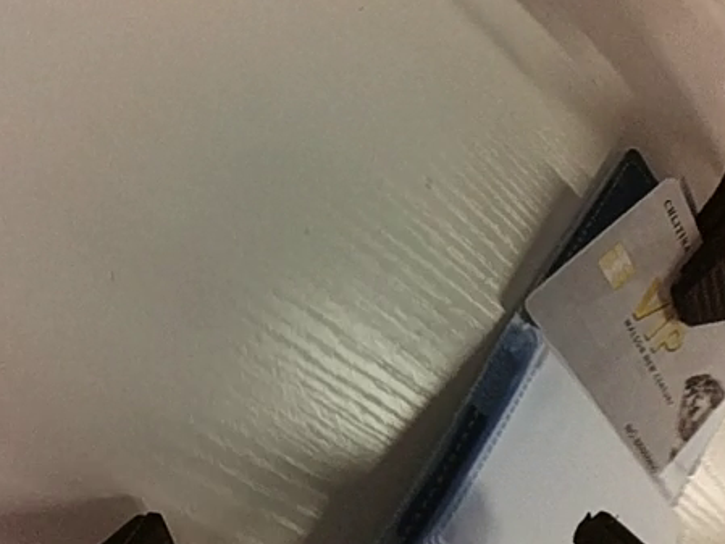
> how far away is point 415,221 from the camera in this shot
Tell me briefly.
Close to 0.129 metres.
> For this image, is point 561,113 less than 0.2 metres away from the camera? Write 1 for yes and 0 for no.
1
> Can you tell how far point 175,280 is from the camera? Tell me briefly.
0.105 metres from the camera.
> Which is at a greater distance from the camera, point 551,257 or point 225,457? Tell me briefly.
That would be point 551,257.
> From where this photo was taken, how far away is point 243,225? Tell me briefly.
Looks like 0.111 metres.
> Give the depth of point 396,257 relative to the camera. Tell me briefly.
Roughly 0.126 metres.
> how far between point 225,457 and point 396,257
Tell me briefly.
Straight line: 0.058 metres.
